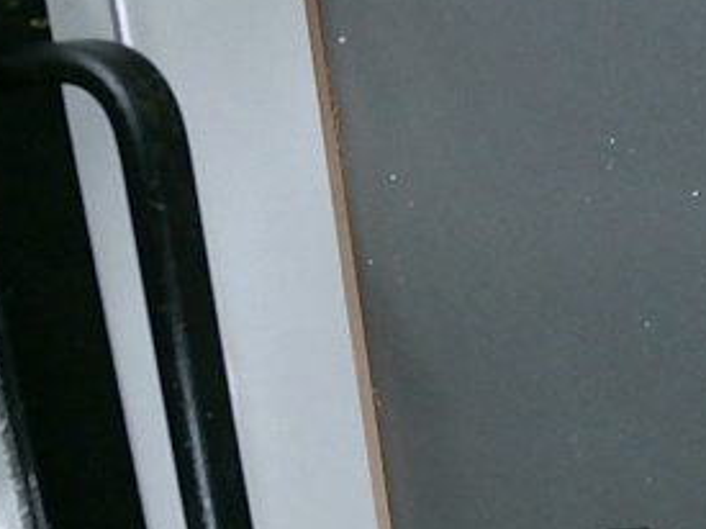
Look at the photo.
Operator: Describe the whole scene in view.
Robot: A close-up shows a dark grey flat surface dotted with small pale specks, next to a light grey panel with a thin brown strip running between them. On the left, a curved black bar with a glossy finish crosses in front of the light panel, with a very dark area beyond it.
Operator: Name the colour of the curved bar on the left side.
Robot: Black
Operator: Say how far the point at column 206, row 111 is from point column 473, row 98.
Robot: Approximately 10.0 centimeters
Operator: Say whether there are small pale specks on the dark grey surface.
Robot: Yes, small pale specks are scattered on it.
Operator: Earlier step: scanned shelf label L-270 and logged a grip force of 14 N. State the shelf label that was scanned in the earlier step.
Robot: L-270
